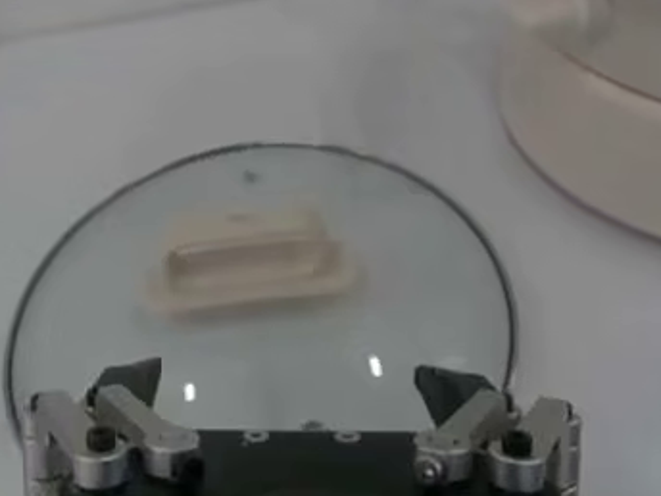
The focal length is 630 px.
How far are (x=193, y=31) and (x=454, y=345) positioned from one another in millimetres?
400

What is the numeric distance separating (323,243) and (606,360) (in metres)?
0.153

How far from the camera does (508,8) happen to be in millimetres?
327

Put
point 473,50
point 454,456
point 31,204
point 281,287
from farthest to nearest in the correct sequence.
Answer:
1. point 473,50
2. point 31,204
3. point 281,287
4. point 454,456

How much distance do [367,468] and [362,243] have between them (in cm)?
24.4

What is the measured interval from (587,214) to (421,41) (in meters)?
0.227

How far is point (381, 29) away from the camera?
564 mm

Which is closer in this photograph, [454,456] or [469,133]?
[454,456]

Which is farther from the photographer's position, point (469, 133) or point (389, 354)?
point (469, 133)

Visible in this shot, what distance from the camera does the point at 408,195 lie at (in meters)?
0.416

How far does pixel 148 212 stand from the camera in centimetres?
41.2

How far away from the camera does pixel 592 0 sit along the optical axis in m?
0.315

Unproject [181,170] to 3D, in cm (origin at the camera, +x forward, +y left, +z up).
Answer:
(43.9, 10.6, 5.5)

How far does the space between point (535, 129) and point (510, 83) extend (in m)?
0.041

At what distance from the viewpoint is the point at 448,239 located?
38.9 cm

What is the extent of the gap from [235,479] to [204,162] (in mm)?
326

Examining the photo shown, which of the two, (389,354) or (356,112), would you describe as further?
(356,112)

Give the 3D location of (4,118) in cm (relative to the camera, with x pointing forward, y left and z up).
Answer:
(50.4, 27.6, 11.0)

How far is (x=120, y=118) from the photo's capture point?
0.493 metres

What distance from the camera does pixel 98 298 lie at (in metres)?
0.366

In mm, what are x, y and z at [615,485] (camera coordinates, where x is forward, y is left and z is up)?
(295, -124, -103)

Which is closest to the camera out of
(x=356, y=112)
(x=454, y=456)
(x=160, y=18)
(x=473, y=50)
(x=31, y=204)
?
(x=454, y=456)

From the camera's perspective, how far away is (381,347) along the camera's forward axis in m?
0.342
